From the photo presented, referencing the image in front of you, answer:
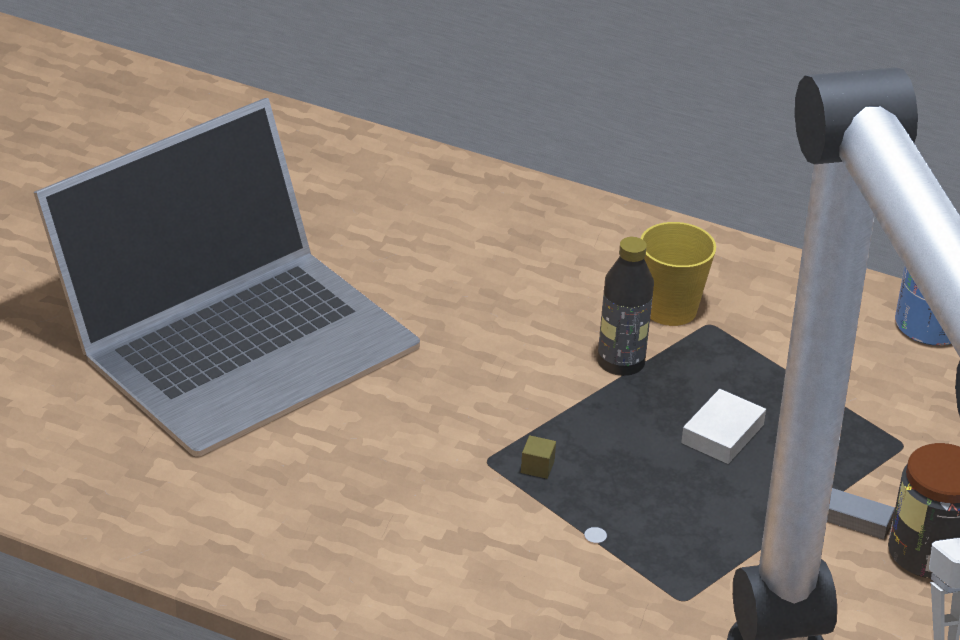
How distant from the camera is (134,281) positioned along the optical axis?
2833 millimetres

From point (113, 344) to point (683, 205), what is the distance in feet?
5.179

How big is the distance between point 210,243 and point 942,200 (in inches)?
44.81

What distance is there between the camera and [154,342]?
111.35 inches

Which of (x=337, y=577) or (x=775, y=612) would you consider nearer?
(x=775, y=612)

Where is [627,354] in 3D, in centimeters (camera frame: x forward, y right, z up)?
(281.8, 16.9, -4.0)

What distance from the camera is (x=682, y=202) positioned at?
4191mm

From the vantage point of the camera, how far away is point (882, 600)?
2.566 meters

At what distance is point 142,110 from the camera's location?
3.228 meters

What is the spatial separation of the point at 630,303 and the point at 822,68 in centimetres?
189.2

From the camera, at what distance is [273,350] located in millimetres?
2826

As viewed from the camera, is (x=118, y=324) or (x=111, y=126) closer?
(x=118, y=324)

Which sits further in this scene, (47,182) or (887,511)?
(47,182)

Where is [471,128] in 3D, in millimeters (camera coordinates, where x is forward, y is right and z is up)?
(4340, -15, 338)

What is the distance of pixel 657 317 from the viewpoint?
291.4 centimetres

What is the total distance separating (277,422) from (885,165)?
950 mm

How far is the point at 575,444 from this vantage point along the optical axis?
2.738 m
